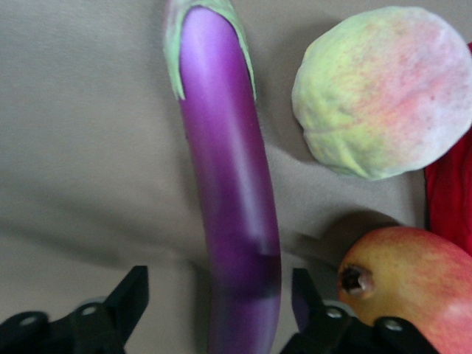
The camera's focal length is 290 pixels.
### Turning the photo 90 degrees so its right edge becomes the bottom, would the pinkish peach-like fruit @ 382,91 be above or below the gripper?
below

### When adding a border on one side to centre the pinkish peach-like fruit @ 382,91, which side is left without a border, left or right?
left

